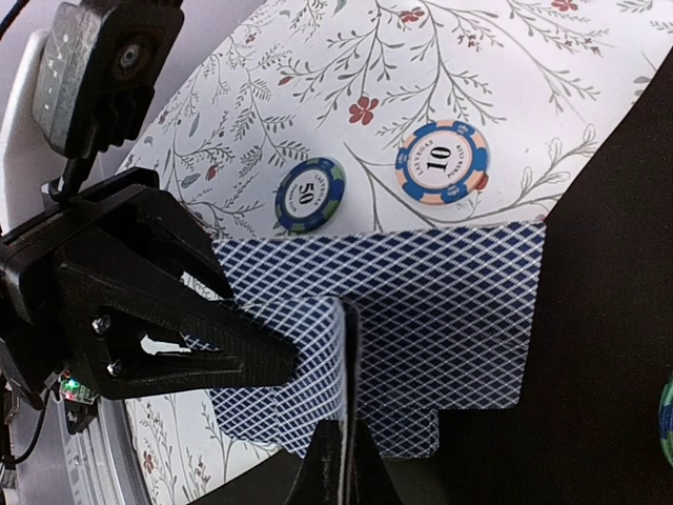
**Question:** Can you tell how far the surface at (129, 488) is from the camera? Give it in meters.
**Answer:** Roughly 0.193 meters.

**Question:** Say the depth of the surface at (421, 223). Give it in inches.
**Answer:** 5.5 inches, roughly.

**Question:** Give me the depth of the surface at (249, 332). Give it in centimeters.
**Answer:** 10.3 centimeters, roughly.

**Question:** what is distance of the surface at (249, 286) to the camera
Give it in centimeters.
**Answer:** Around 10.2 centimeters.

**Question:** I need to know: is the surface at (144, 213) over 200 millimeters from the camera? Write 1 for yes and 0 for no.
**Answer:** 0

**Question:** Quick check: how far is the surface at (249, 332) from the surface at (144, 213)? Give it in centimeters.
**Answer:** Estimated: 5.8 centimeters.

